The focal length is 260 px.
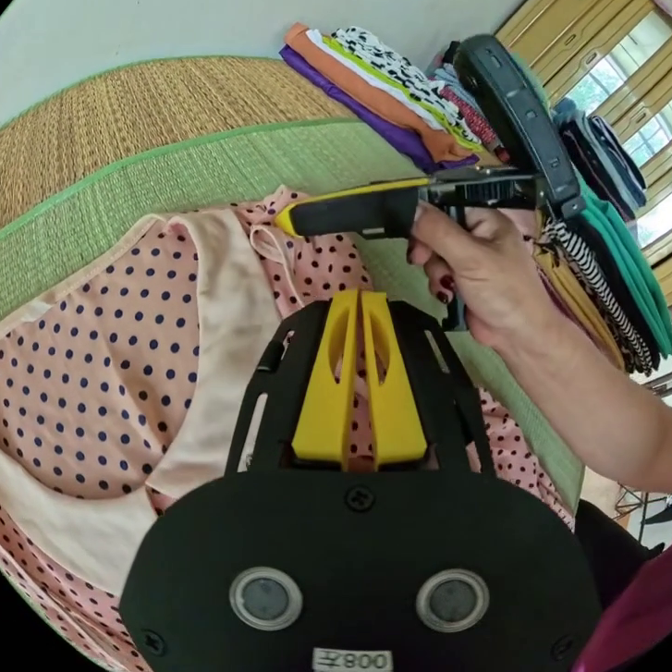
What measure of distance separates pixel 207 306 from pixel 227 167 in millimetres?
204

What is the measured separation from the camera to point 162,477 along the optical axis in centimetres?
16.3

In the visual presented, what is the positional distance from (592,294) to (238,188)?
2.177ft

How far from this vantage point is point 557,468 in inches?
13.01

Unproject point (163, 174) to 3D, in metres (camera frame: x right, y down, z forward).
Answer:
(-0.217, -0.186, 0.238)

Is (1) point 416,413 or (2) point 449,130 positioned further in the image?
(2) point 449,130

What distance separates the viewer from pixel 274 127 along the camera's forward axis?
340 mm

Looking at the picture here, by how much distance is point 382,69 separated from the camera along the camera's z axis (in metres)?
0.368

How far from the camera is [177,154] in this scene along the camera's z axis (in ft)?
0.827

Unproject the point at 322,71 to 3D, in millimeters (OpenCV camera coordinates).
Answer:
(-52, -634, 422)

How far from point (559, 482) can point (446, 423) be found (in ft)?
1.669

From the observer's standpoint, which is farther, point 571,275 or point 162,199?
point 571,275

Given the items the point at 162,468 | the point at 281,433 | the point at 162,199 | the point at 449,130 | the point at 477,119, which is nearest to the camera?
the point at 281,433

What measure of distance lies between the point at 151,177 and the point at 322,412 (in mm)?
338

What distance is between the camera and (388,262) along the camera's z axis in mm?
339

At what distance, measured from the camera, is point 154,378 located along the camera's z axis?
0.189 m

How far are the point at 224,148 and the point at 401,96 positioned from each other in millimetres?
384

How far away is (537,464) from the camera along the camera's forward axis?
11.61 inches

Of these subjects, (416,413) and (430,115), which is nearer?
(416,413)

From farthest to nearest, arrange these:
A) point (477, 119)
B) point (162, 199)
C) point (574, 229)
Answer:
1. point (477, 119)
2. point (574, 229)
3. point (162, 199)

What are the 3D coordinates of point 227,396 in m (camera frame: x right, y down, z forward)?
(-0.089, 0.051, 0.204)

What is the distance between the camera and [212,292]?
0.217 meters

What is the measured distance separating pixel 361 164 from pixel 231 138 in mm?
230
